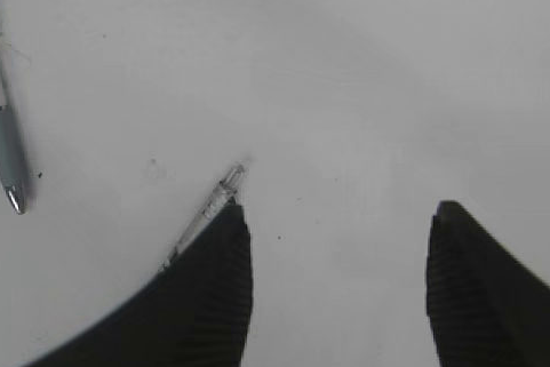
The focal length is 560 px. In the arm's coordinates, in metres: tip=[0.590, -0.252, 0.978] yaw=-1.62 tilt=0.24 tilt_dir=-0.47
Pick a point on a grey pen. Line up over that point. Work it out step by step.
Grey pen: at (224, 191)
Going straight down, the gripper lands at: (296, 77)
Error right in the picture: about -0.040 m
Error up in the picture: about -0.060 m
Picture right, in the arm's axes = (cos(yaw), sin(yaw)) = (cos(-1.62), sin(-1.62)) = (-0.049, -0.999)
Picture up, in the arm's axes = (-sin(yaw), cos(yaw)) = (0.999, -0.049)
Move = error right * picture right + error up * picture up = -0.040 * (-0.049, -0.999) + (-0.060) * (0.999, -0.049) = (-0.058, 0.043) m
Goal = tip + move = (0.590, -0.252) + (-0.058, 0.043) = (0.532, -0.209) m
Length of the move = sqrt((-0.058)^2 + 0.043^2) = 0.072 m
Lined up to begin with (within 0.02 m)? 0.072 >= 0.02, so no
